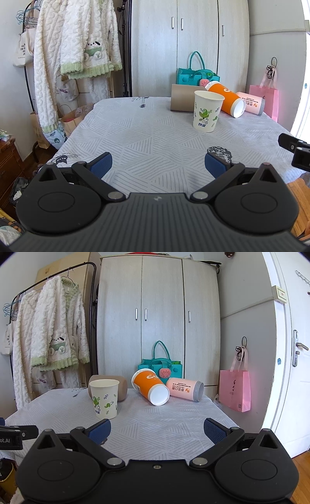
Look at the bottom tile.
Question: Where along the depth axis is point x=83, y=347, counting from the camera? Round it.
Answer: Roughly 38 inches

Question: Of the two, the pink cup @ x=183, y=389 and the wardrobe @ x=160, y=320, which is closest to the camera?
Answer: The pink cup

Question: How far apart are the pink cup @ x=183, y=389 and the orange cup @ x=149, y=385 in real space, point to point? Round it.
Answer: Roughly 4 inches

Question: At what distance from the camera does the brown cup @ x=122, y=390 appear? Round it.
Answer: Roughly 16 inches

Question: How far back from the lens is the orange cup @ x=149, y=385? Round it.
Answer: Roughly 15 inches

Question: Out of the teal bag @ x=161, y=366 and the desk @ x=155, y=426, which one is the farther away?
Answer: The teal bag

Question: How far does the leaf-printed paper cup @ x=105, y=398 lie from the point of view of this shot? Round it.
Answer: Roughly 11 inches

Question: I need to know if point x=131, y=345 is closer than 50 inches to the camera.
Answer: Yes

